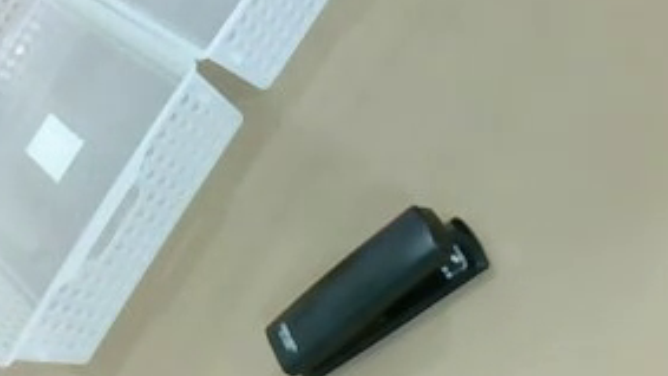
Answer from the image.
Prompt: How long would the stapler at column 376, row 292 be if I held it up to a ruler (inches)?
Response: Somewhere around 4.7 inches.

